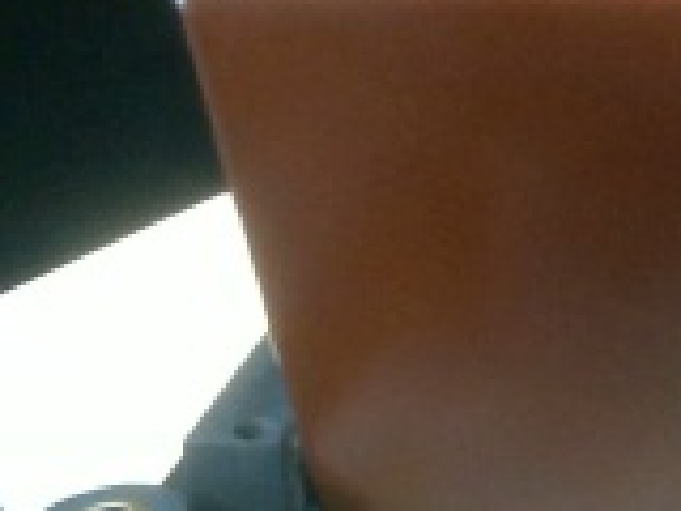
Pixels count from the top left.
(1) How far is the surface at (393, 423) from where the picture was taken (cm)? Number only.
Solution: 6.5
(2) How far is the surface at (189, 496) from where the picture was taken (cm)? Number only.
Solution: 7.5
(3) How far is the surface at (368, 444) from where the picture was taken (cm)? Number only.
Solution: 6.7
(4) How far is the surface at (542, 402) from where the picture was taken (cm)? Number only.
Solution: 6.1
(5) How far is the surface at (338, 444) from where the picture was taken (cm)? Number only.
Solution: 6.8
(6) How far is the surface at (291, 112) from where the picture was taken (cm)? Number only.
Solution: 5.0
